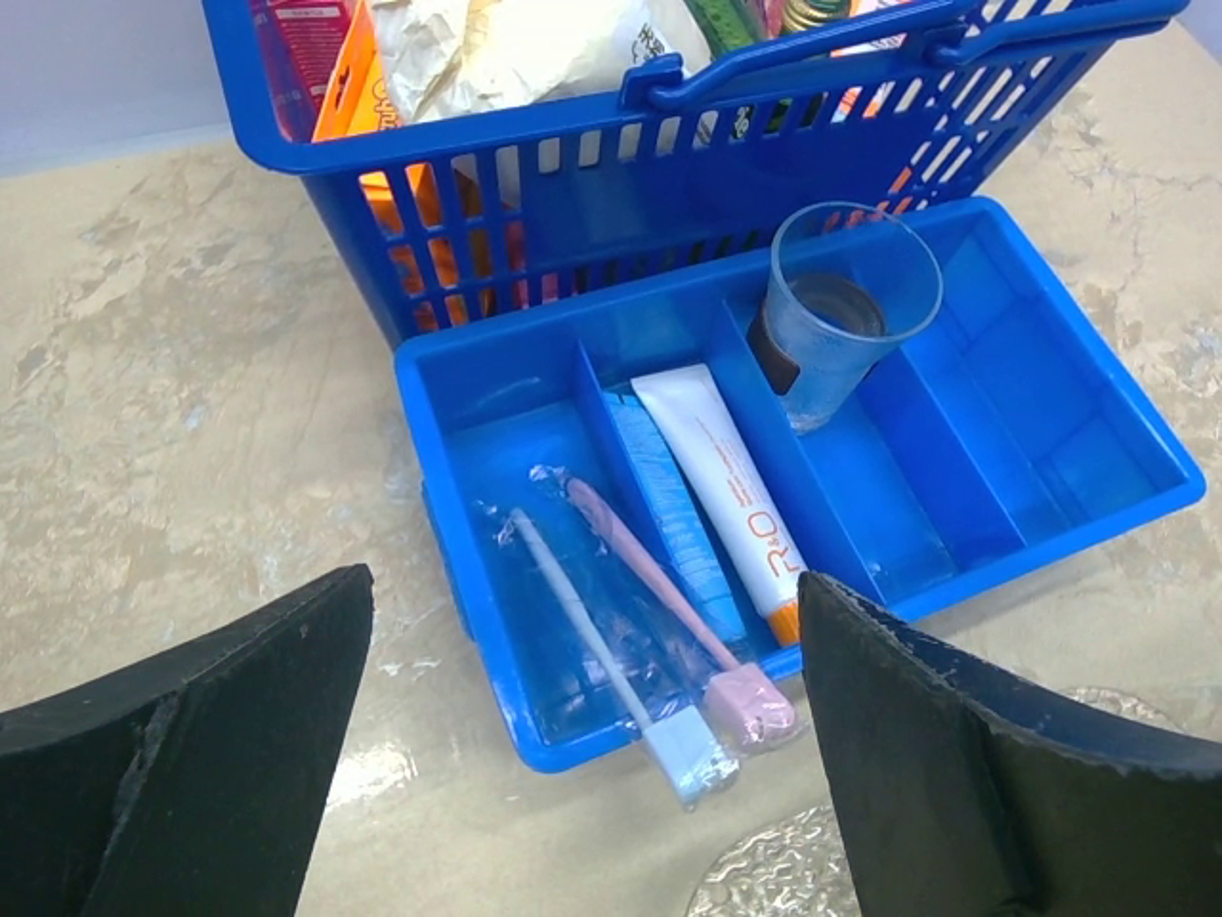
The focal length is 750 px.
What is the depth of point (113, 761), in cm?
7.2
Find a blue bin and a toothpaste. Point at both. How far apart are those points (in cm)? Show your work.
Blue bin: at (1070, 409), depth ≈ 40.4 cm
Toothpaste: at (724, 488), depth ≈ 38.6 cm
Difference across the image ≈ 19.7 cm
Depth difference = 40.4 - 38.6 = 1.8 cm
Distance = √(difference across the image² + depth difference²) = √(19.7² + 1.8²) = 19.8 cm
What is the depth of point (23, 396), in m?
0.400
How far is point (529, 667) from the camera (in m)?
0.362
